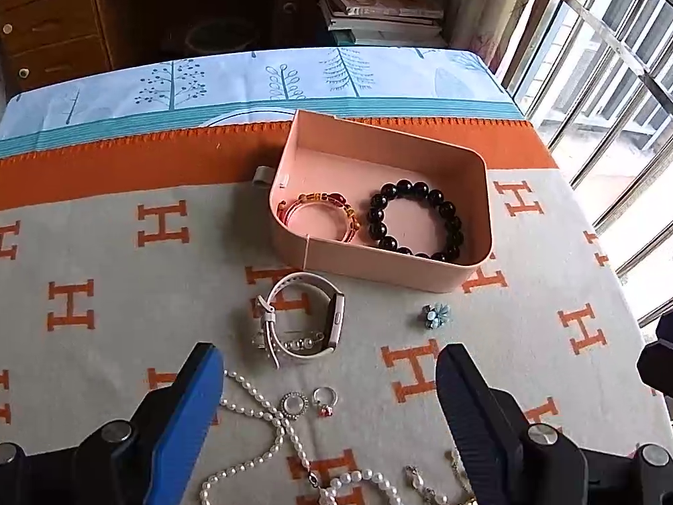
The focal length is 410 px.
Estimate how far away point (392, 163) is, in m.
0.389
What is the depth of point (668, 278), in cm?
84.8
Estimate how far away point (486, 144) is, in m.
0.430
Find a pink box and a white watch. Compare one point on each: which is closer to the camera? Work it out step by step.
Pink box: at (328, 154), depth ≈ 39.1 cm
White watch: at (332, 332), depth ≈ 27.8 cm
Compare the depths: 27.8 < 39.1
Answer: white watch
